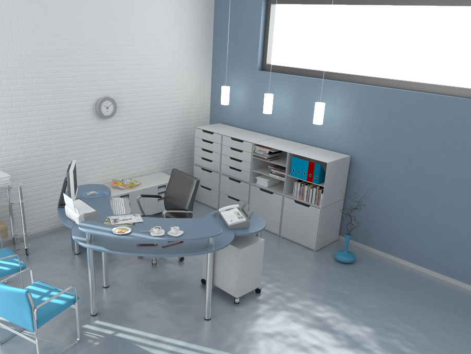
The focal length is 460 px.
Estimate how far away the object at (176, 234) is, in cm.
388.0
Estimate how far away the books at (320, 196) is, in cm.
561.1
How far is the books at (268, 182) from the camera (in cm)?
624.1
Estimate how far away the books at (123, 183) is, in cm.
615.7
